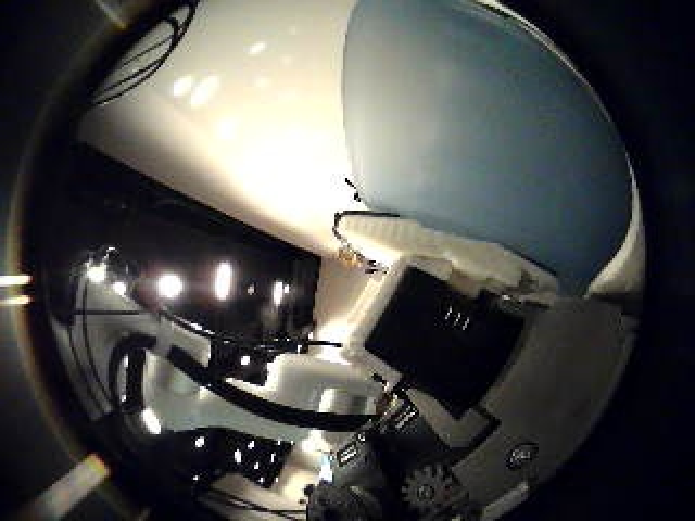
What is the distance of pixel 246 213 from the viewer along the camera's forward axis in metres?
2.222

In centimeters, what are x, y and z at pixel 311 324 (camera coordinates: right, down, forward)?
(-115.3, 230.7, 537.6)

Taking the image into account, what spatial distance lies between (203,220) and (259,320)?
7.988 feet

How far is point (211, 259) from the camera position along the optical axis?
2.379 meters

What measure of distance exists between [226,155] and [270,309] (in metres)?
3.502

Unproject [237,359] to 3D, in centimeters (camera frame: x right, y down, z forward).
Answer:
(-228.0, 217.4, 278.5)

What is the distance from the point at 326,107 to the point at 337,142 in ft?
0.881

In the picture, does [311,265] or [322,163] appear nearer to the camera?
[322,163]

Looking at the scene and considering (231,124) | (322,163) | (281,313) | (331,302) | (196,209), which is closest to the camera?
(231,124)

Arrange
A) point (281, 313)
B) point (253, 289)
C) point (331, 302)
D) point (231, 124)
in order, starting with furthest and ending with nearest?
point (331, 302) → point (281, 313) → point (253, 289) → point (231, 124)

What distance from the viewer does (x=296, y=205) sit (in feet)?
6.236

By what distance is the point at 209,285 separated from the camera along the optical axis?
2366 millimetres

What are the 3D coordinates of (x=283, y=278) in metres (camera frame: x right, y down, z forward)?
(-1.585, 0.569, 4.091)

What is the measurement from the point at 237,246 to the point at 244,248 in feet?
0.514

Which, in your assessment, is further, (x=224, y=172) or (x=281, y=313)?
(x=281, y=313)

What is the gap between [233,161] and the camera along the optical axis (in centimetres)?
113.7

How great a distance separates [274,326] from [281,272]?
1.401 m

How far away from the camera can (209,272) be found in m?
2.356

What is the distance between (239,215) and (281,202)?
3.341 feet

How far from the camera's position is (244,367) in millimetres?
3007

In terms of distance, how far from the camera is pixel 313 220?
7.768ft

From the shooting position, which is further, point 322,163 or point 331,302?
point 331,302

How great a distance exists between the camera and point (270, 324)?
12.215 feet
